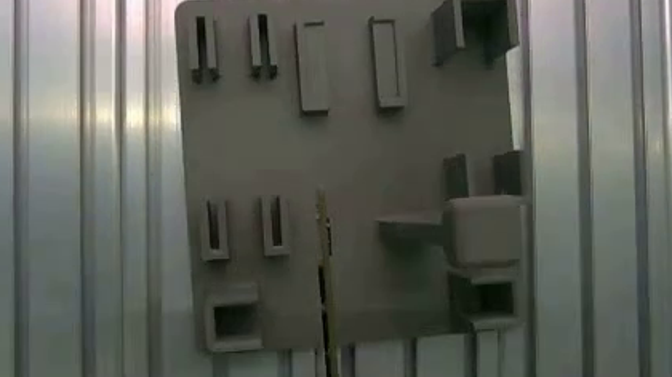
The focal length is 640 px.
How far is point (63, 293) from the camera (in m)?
0.381
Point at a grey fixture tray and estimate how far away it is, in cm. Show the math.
Position in the image: (368, 99)
Edge pixels: (186, 176), (489, 164)
Apparent span = √((489 - 186)² + (176 - 164)²) = 303 px
Real span ≈ 18.9 cm
Distance = focal length × real span / apparent span = 640 × 18.9 / 303 = 39.9 cm
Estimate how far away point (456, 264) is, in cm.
26.0
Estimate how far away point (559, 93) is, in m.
0.413
